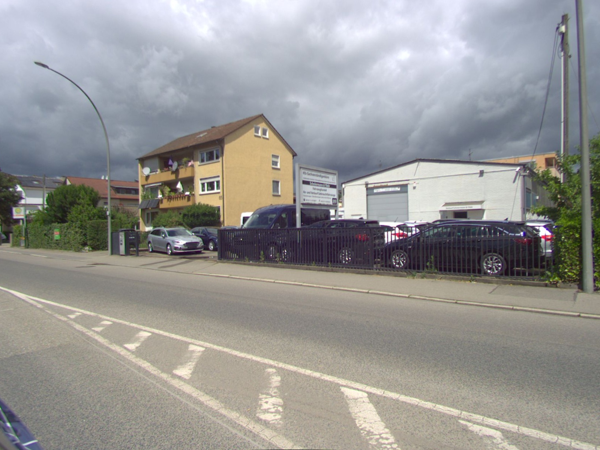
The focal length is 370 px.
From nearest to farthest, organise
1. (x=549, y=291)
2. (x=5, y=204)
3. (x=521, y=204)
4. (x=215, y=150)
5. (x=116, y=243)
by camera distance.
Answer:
(x=549, y=291) → (x=116, y=243) → (x=521, y=204) → (x=215, y=150) → (x=5, y=204)

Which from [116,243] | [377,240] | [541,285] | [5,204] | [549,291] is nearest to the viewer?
[549,291]

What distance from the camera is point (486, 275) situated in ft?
30.8

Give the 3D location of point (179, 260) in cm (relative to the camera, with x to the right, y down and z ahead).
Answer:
(-574, 161, 1768)

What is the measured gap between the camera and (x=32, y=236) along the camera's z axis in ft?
101

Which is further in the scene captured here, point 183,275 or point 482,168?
point 482,168

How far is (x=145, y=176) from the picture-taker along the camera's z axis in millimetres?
41454

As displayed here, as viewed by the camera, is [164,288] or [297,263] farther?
[297,263]

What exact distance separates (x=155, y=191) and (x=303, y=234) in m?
32.3

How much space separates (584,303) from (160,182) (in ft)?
127

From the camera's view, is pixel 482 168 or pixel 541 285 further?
pixel 482 168

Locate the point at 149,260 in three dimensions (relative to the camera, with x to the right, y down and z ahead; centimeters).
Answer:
(-740, 168, 1828)

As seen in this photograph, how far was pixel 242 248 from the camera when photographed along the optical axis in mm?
15046

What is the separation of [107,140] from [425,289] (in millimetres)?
20083

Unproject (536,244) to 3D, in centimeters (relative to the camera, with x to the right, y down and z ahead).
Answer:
(556, 45, 888)

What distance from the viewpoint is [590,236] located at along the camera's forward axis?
7898 millimetres

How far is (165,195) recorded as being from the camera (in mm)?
39223

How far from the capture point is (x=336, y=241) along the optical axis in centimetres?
1212

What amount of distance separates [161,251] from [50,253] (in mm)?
10453

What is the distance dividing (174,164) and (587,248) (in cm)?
3498

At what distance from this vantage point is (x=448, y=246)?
9998 millimetres

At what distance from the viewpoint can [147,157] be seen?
133ft

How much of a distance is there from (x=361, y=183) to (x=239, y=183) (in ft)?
37.1
